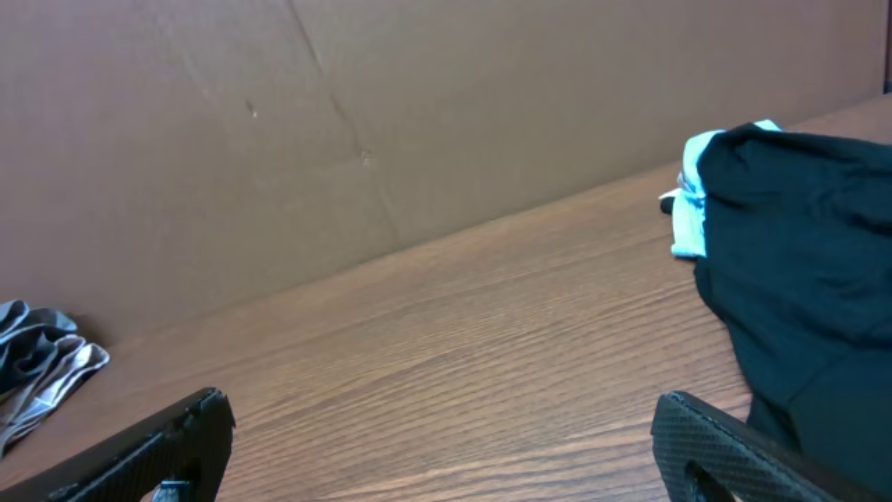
How far do the arm's fingertips sit from the black fabric @ (795,269)? I need it in inches. Digits only. Answer: 13
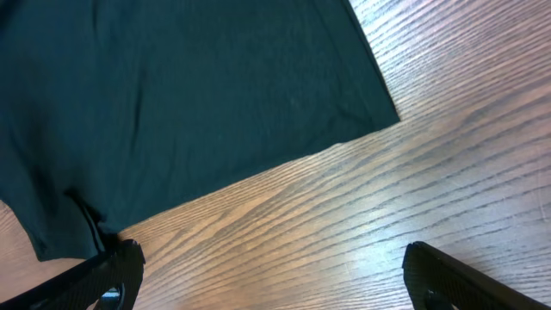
How far do the arm's fingertips sit from the black fabric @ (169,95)? I need it in inches. Digits only. Answer: 9
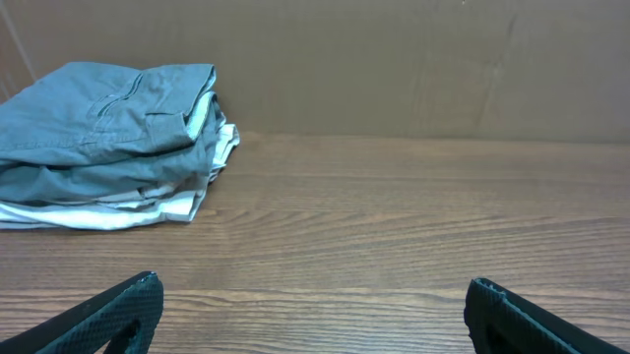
How far do the arm's fingertips sit from the grey garment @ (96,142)? I need it in inches. Digits only. Answer: 14
